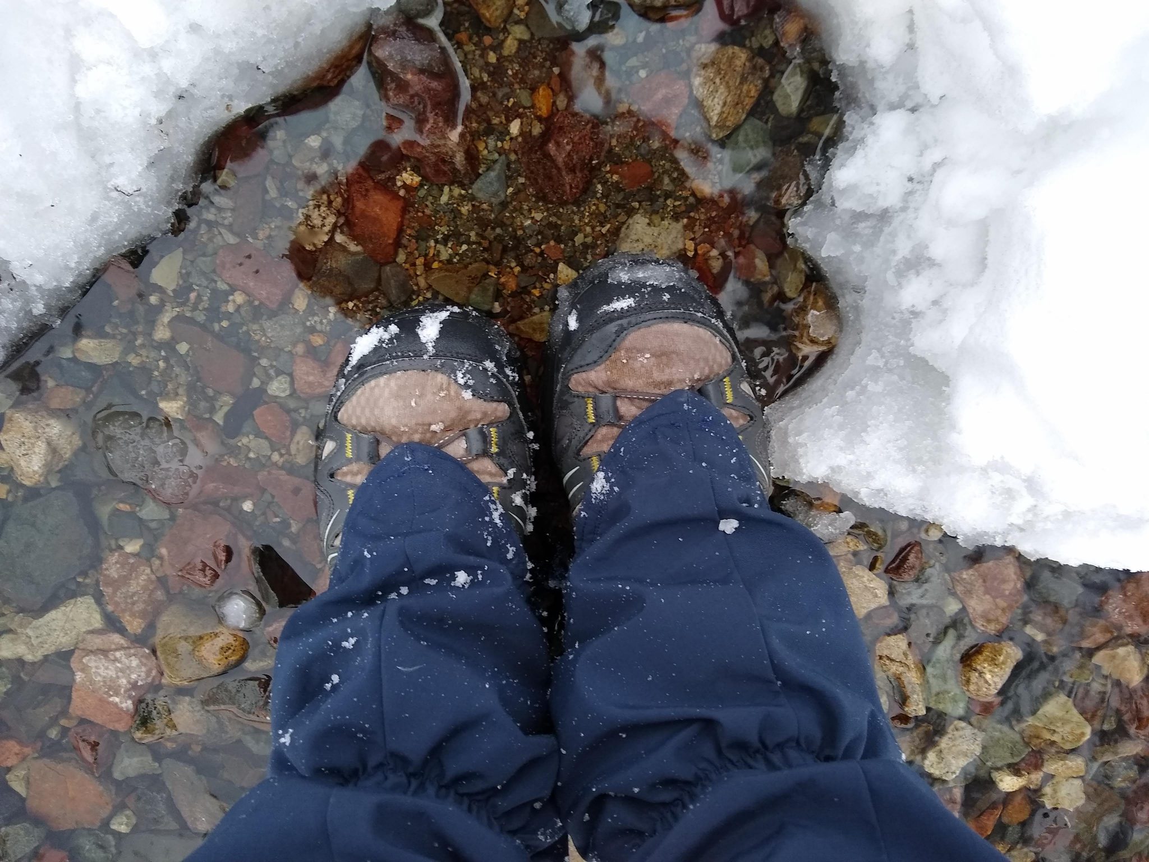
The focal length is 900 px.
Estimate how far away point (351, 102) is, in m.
0.483
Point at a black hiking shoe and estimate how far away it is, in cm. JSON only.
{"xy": [425, 406], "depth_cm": 48.6}
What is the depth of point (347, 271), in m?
0.508
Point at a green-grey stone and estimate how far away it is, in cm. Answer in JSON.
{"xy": [945, 678], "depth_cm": 54.4}
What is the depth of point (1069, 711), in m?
0.546
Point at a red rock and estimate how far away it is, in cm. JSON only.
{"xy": [423, 97], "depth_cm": 47.8}
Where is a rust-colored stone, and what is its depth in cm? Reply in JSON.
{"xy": [564, 156], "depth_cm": 48.9}
